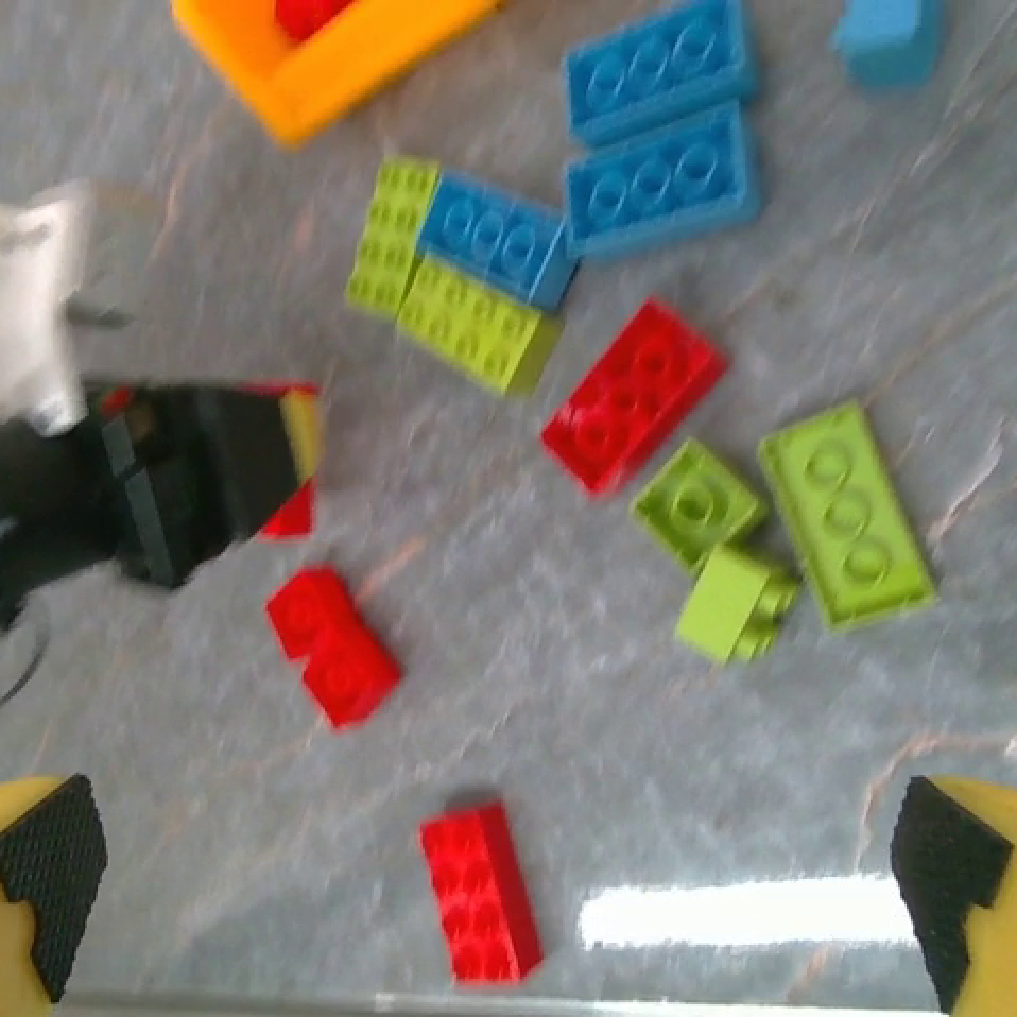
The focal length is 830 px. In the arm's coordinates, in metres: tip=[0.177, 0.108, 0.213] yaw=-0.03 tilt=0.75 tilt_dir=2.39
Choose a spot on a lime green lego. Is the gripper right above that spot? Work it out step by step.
Lime green lego: pixel (869, 574)
Spot straight below the gripper: (860, 624)
Error right in the picture ≈ 0.003 m
Error up in the picture ≈ 0.015 m
Picture right, in the arm's axes = (cos(yaw), sin(yaw)) = (cos(-0.03), sin(-0.03)) = (1.000, -0.030)
Picture up, in the arm's axes = (-sin(yaw), cos(yaw)) = (0.030, 1.000)
Move = error right × picture right + error up × picture up = 0.003 × (1.000, -0.030) + 0.015 × (0.030, 1.000) = (0.003, 0.015) m
New position = tip + move = (0.177, 0.108) + (0.003, 0.015) = (0.180, 0.123) m
Length of the move = √(0.003² + 0.015²) = 0.015 m
Lined up (within 0.02 m)? 0.015 < 0.02, so yes
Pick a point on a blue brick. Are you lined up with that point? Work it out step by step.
Blue brick: pixel (669, 64)
Spot straight below the gripper: (860, 624)
Error right in the picture ≈ -0.057 m
Error up in the picture ≈ 0.186 m
Picture right, in the arm's axes = (cos(yaw), sin(yaw)) = (cos(-0.03), sin(-0.03)) = (1.000, -0.030)
Picture up, in the arm's axes = (-sin(yaw), cos(yaw)) = (0.030, 1.000)
Move = error right × picture right + error up × picture up = -0.057 × (1.000, -0.030) + 0.186 × (0.030, 1.000) = (-0.051, 0.188) m
New position = tip + move = (0.177, 0.108) + (-0.051, 0.188) = (0.126, 0.296) m
Length of the move = √((-0.051)² + 0.188²) = 0.195 m
Lined up (within 0.02 m)? 0.195 ≥ 0.02, so no
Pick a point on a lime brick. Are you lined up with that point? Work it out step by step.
Lime brick: pixel (487, 334)
Spot straight below the gripper: (860, 624)
Error right in the picture ≈ -0.132 m
Error up in the picture ≈ 0.104 m
Picture right, in the arm's axes = (cos(yaw), sin(yaw)) = (cos(-0.03), sin(-0.03)) = (1.000, -0.030)
Picture up, in the arm's axes = (-sin(yaw), cos(yaw)) = (0.030, 1.000)
Move = error right × picture right + error up × picture up = -0.132 × (1.000, -0.030) + 0.104 × (0.030, 1.000) = (-0.129, 0.108) m
New position = tip + move = (0.177, 0.108) + (-0.129, 0.108) = (0.048, 0.216) m
Length of the move = √((-0.129)² + 0.108²) = 0.168 m
Lined up (within 0.02 m)? 0.168 ≥ 0.02, so no
